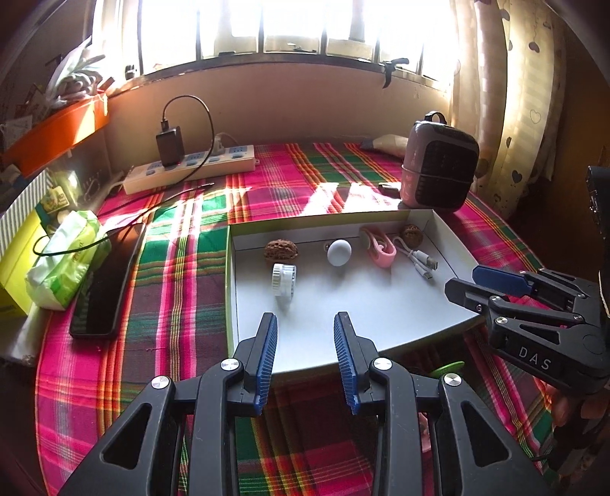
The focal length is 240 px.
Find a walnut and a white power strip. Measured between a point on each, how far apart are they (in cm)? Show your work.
Walnut: at (280, 250), depth ≈ 20.7 cm
White power strip: at (238, 159), depth ≈ 35.8 cm
Offset across the image ≈ 18.3 cm
Depth offset = 35.8 - 20.7 = 15.1 cm
Straight-line distance = sqrt(offset across the image^2 + depth offset^2) = sqrt(18.3^2 + 15.1^2) = 23.7 cm
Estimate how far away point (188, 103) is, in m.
0.385
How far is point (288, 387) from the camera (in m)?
0.150
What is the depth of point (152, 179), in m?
0.332
